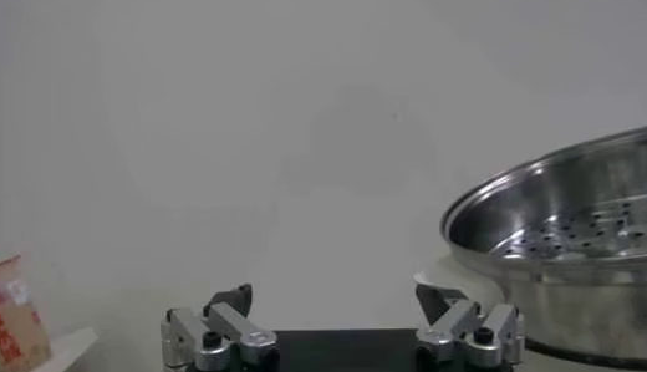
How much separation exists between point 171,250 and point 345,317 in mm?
295

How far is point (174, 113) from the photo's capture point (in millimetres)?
599

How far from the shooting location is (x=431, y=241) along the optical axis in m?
0.65

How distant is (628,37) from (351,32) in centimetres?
41.9

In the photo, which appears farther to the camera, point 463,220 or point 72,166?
point 72,166

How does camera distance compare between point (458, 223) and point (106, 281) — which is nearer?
point (458, 223)

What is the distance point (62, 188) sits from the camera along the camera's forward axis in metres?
0.60

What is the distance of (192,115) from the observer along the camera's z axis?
1.969 feet

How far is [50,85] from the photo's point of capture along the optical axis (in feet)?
1.91

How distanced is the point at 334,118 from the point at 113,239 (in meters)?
0.38

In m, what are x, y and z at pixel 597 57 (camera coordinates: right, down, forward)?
(0.412, -0.192, 0.623)

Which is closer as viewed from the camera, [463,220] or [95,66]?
[463,220]

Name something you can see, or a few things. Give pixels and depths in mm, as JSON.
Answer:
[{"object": "steamer", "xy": [590, 237], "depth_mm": 425}]

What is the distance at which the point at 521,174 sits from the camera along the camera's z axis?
48.2cm

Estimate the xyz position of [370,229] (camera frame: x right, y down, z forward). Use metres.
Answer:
(0.072, 0.068, 0.638)

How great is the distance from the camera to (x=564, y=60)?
2.034 ft

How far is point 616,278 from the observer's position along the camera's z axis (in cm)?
23.8

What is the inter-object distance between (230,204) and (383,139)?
252 millimetres
